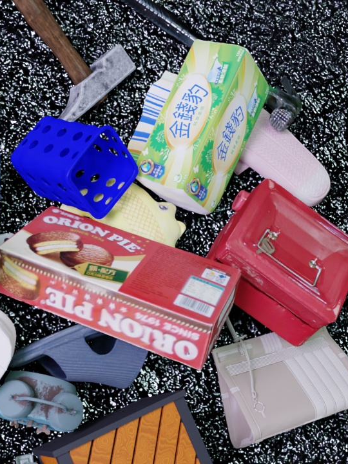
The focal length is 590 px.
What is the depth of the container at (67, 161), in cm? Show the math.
Edges: (33, 127), (120, 197)
Actual span ~ 13.2 cm
Span in the image = sqrt((120 - 33)**2 + (197 - 127)**2) = 112 px
Depth = focal length * actual span / span in the image = 590 * 13.2 / 112 = 69.5 cm
